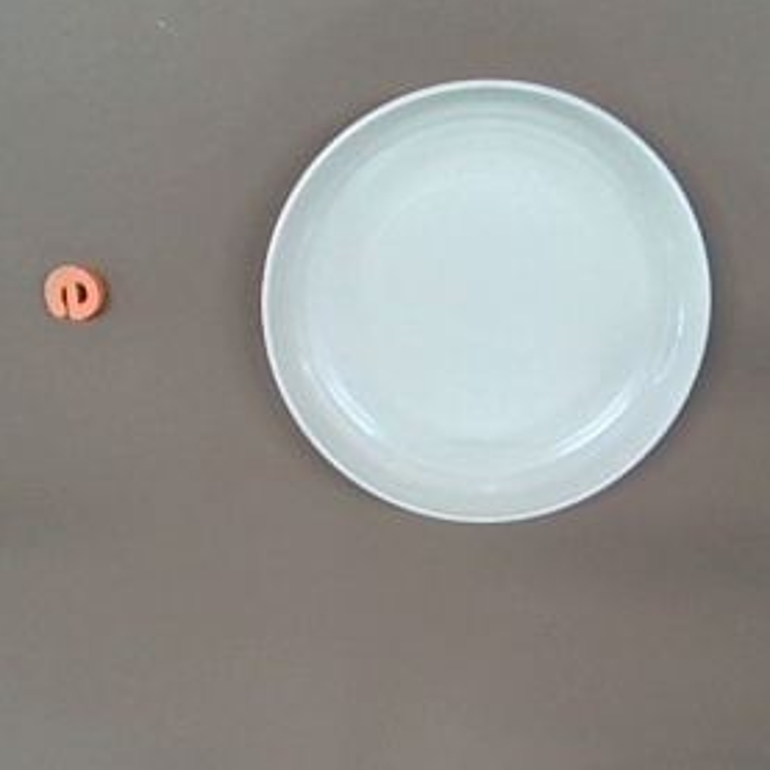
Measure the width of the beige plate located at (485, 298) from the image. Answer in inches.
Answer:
7.8
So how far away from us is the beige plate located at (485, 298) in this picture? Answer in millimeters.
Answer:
496
